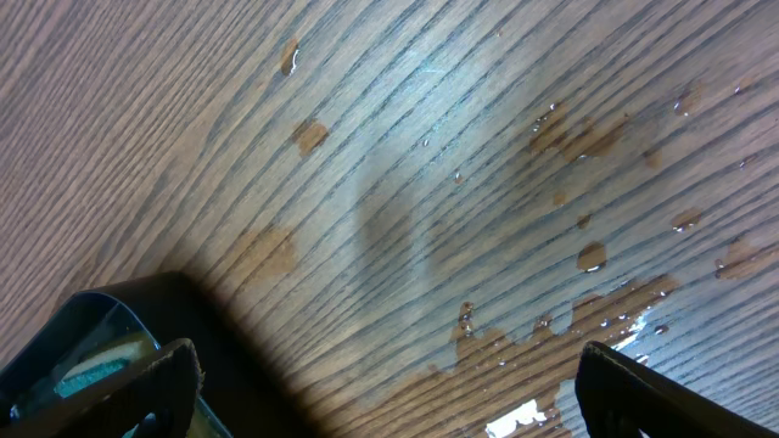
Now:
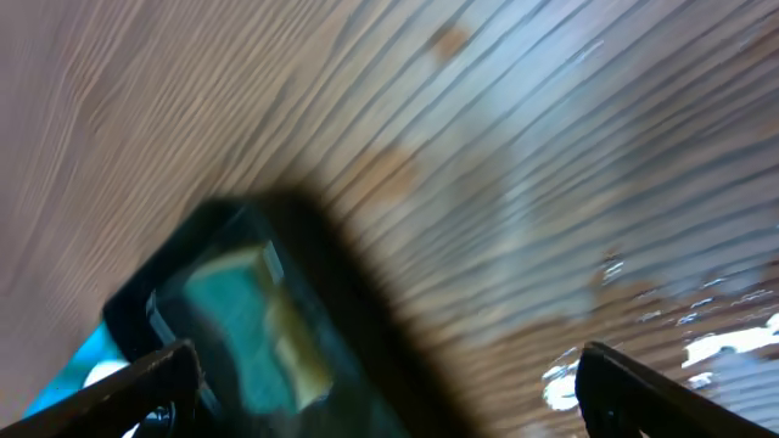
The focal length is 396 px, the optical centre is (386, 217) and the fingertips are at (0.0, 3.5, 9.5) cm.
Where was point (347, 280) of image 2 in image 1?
[236, 359]
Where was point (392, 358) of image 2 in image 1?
[287, 432]
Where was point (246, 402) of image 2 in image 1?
out of view
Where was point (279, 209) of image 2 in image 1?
[162, 294]
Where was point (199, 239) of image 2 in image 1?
[72, 335]
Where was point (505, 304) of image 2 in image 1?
[388, 364]
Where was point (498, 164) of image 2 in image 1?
[367, 236]
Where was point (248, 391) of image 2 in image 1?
out of view
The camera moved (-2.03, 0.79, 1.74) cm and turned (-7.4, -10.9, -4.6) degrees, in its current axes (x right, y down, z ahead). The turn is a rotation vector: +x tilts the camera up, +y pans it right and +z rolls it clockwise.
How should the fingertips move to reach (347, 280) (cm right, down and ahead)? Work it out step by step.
Match in image 1: (236, 359)
Lens distortion: small
Corrected for the turn = (236, 359) rotated by (7.4, 10.9, 4.6) degrees = (313, 289)
Shift in x = 313 - 347 = -34 px
Pixels from centre = 313 - 386 = -73 px
Depth = (focal length × move right - pixels from centre × move ahead) / shift = (396 × (-2.03) - (-73) × 1.74) / (-34) = (-803.88 - (-127.02)) / (-34) = -676.86 / (-34) = 19.9 cm
Right of the camera = (x - centre x) × depth / focal length = (347 - 386) × 19.9 / 396 = -2.0 cm
Down from the camera = (y - centre y) × depth / focal length = (280 - 217) × 19.9 / 396 = 3.2 cm
Offset = (right, down, depth) - fingertips = (-2.0, 3.2, 19.9) - (0.0, 3.5, 9.5) = (-2.0, -0.3, 10.4) cm
Between the fingers? no
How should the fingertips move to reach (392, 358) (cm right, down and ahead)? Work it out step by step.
Match in image 1: (287, 432)
Lens distortion: small
Corrected for the turn = (287, 432) rotated by (7.4, 10.9, 4.6) degrees = (354, 360)
Shift in x = 354 - 392 = -38 px
Pixels from centre = 354 - 386 = -32 px
Depth = (focal length × move right - pixels from centre × move ahead) / shift = (396 × (-2.03) - (-32) × 1.74) / (-38) = (-803.88 - (-55.68)) / (-38) = -748.2 / (-38) = 19.7 cm
Right of the camera = (x - centre x) × depth / focal length = (392 - 386) × 19.7 / 396 = 0.3 cm
Down from the camera = (y - centre y) × depth / focal length = (358 - 217) × 19.7 / 396 = 7.0 cm
Offset = (right, down, depth) - fingertips = (0.3, 7.0, 19.7) - (0.0, 3.5, 9.5) = (0.3, 3.5, 10.2) cm
Between the fingers? no
